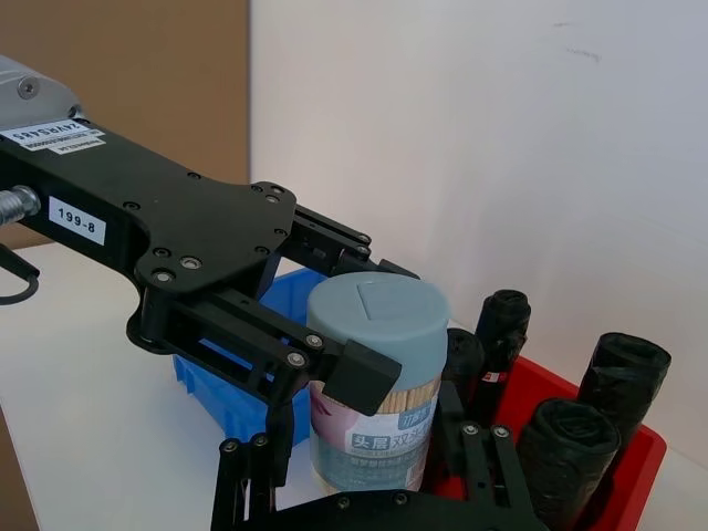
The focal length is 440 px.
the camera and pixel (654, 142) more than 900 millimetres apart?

Nope

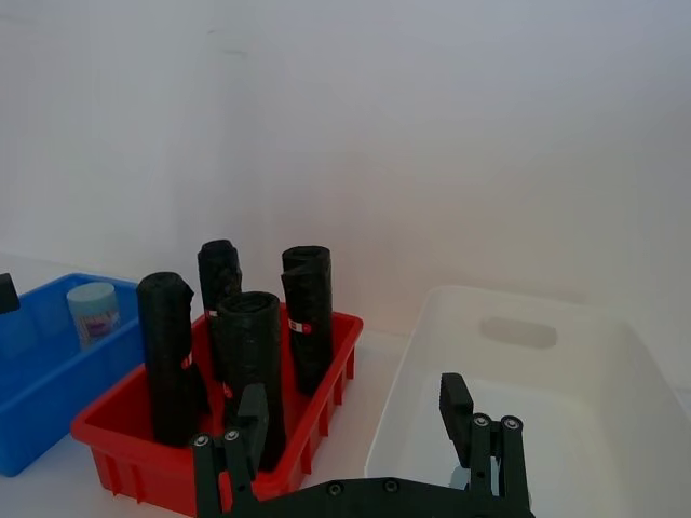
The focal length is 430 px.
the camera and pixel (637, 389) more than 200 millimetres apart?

Yep

